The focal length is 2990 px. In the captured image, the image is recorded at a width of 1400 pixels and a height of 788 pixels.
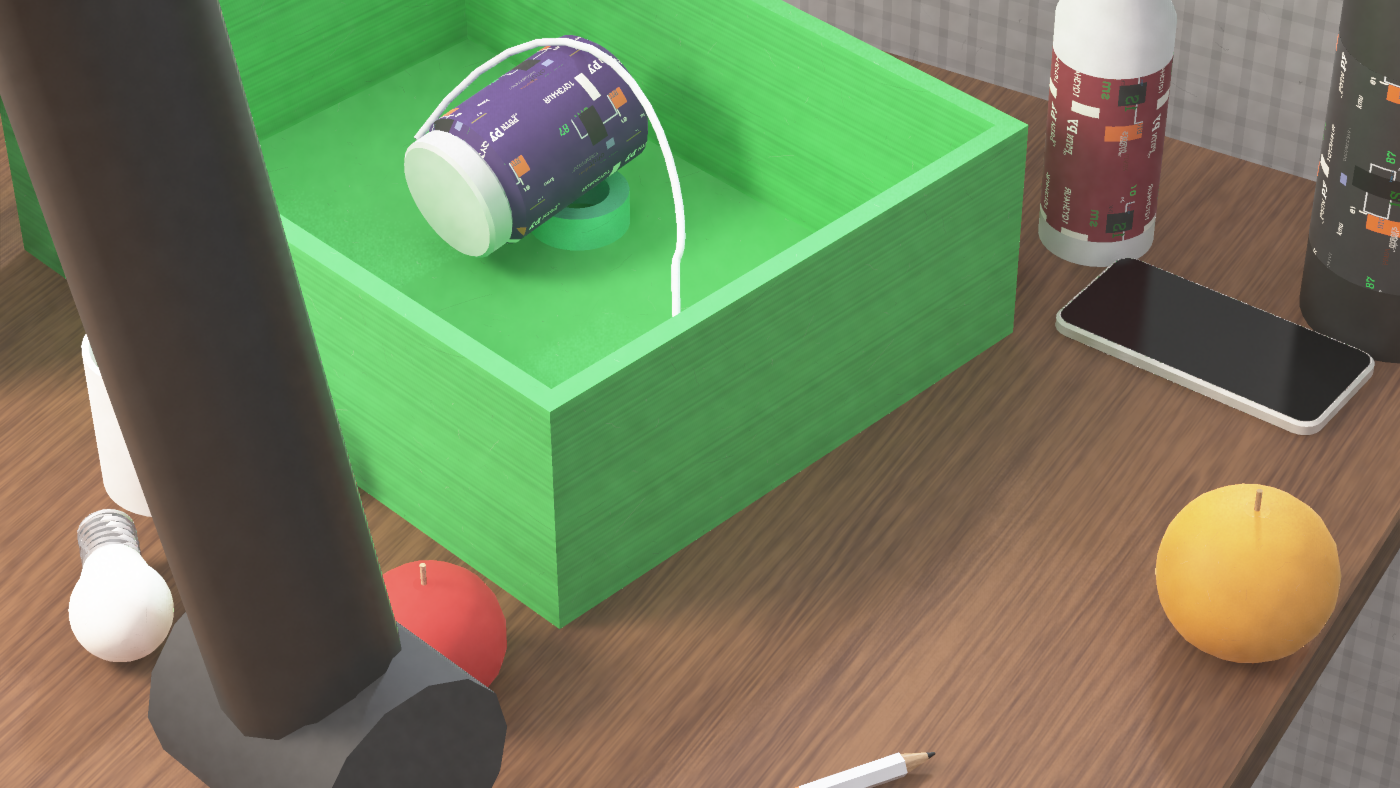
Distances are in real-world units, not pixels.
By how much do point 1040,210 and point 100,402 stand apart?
0.49m

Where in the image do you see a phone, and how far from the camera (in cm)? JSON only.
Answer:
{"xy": [1216, 345], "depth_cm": 143.5}

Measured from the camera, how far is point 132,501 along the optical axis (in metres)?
1.35

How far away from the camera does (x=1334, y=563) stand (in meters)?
1.25

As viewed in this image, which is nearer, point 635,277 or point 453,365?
point 453,365

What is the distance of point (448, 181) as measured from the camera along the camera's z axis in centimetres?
144.5

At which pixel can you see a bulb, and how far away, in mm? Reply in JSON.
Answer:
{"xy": [117, 592], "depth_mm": 1251}

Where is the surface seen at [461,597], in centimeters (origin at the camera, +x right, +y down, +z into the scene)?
(-9.8, 8.3, 122.5)

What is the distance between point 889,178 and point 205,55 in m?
0.65

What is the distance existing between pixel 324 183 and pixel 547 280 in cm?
14.7

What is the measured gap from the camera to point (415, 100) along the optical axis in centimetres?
161.9

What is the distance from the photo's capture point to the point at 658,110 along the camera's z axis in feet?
5.15

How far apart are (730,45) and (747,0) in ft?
0.11

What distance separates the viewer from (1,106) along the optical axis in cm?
146.2

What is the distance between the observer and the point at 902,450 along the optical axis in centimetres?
138.7

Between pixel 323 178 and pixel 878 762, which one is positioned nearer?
pixel 878 762

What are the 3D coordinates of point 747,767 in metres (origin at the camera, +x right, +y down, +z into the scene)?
(0.019, 0.153, 1.227)

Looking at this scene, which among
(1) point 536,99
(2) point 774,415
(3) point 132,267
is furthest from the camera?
(1) point 536,99

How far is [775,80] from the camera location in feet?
4.88
